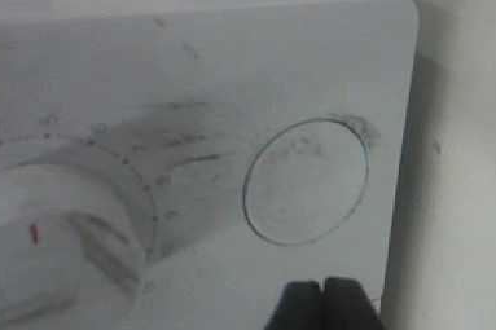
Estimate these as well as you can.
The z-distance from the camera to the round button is 16.3 centimetres.
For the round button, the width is 3.5 centimetres.
